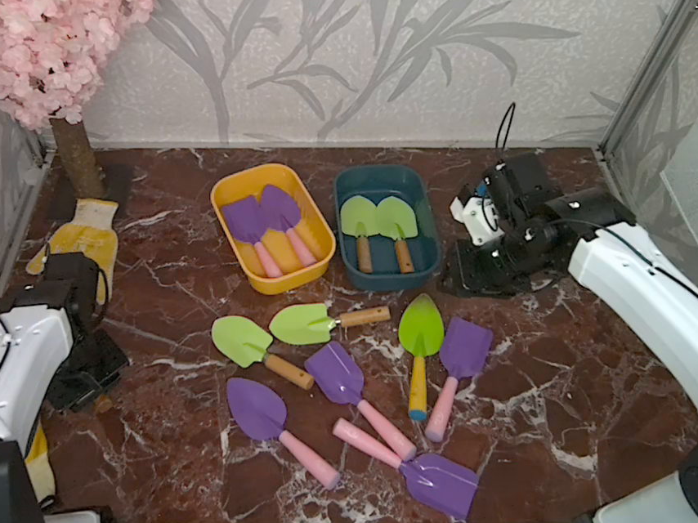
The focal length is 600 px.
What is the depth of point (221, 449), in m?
0.851
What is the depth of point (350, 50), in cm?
111.1
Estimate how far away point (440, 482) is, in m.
0.821
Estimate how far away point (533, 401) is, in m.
0.896
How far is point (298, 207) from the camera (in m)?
1.114
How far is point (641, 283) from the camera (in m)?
0.515
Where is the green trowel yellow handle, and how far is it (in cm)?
(420, 328), 97.1 cm
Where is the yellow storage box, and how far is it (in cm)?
(270, 229), 109.1 cm
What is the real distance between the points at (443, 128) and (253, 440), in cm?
72.1
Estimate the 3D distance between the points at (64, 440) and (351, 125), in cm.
76.8
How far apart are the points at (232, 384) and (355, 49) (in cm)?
62.5
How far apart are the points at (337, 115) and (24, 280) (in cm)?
65.8
